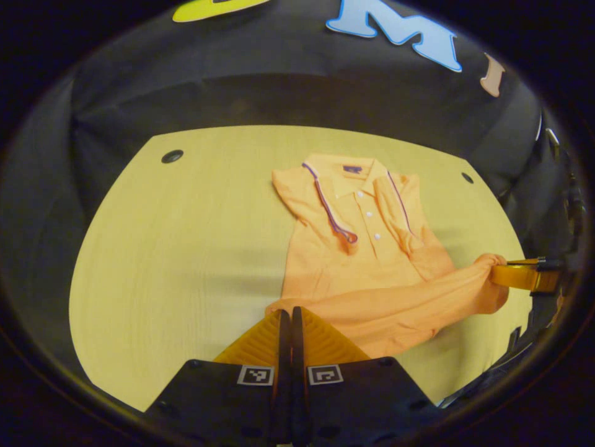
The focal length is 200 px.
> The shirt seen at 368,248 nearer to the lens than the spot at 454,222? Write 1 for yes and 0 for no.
1
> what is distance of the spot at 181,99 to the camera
About 37.8 centimetres
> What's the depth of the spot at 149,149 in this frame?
About 42.6 centimetres
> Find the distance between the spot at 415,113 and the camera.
About 44.7 centimetres
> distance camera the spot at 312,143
About 47.6 centimetres
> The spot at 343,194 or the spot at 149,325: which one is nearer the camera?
The spot at 149,325
